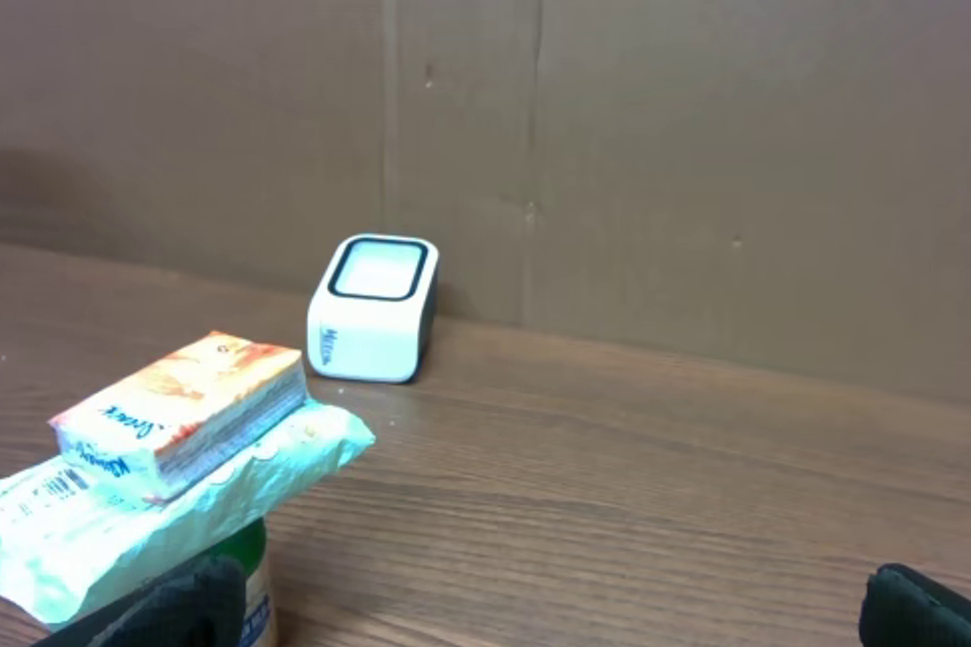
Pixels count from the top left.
does the gripper need to shift right to line up with the teal pack

no

State whether the orange box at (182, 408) appears left or right of the gripper.

left

Robot, how far forward along the gripper's pointing direction is the can from your fingertips in inches?

4.8 inches

Is the can located at the right of the gripper, in this picture?

no

Which way, up or down in its own camera frame, should the end effector shift to point directly at the can?

down

Determine if the end effector, advanced 2 inches along its pointing direction, would still be short of the teal pack.

yes

